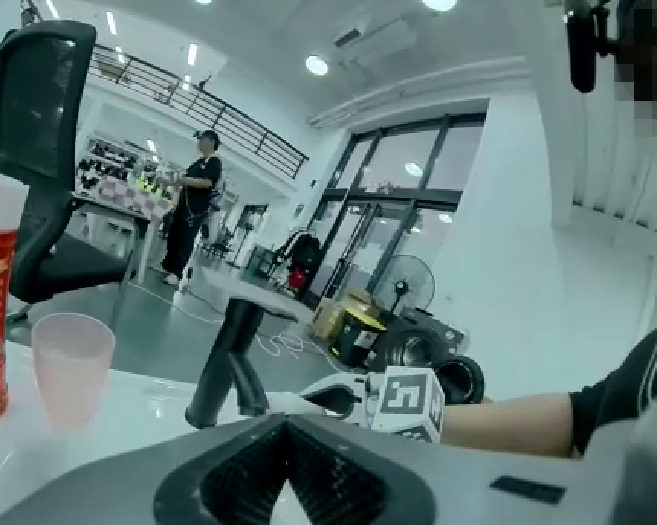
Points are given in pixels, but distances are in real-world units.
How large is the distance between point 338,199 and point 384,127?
1.928 meters

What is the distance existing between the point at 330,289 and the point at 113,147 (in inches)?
224.88

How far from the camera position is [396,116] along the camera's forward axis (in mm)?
4487

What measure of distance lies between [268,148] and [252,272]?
3.173 m

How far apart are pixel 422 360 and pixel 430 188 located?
278.7cm

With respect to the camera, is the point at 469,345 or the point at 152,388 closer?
the point at 152,388

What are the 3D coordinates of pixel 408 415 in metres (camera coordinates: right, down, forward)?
(0.095, 0.163, 0.219)

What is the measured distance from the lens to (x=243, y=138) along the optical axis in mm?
5128

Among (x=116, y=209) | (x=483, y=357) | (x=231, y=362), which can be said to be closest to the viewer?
(x=231, y=362)

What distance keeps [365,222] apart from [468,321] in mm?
2567

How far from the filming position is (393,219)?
4000 mm

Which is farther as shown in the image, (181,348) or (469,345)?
(469,345)

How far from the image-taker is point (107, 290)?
117.2 cm

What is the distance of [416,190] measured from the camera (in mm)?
3784

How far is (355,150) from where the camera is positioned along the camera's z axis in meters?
5.484

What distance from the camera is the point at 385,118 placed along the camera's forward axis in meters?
4.661

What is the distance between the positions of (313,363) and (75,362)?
6.728 feet

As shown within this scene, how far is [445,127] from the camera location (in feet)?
12.544

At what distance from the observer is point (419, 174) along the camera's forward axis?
12.942 ft

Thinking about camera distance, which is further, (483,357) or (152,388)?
(483,357)

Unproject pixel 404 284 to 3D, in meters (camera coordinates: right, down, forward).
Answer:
(0.886, 0.244, 2.693)

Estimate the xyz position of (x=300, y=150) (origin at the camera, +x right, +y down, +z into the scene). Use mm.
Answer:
(-674, -3038, 6005)

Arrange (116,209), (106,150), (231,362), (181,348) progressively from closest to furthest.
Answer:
(231,362) → (116,209) → (181,348) → (106,150)
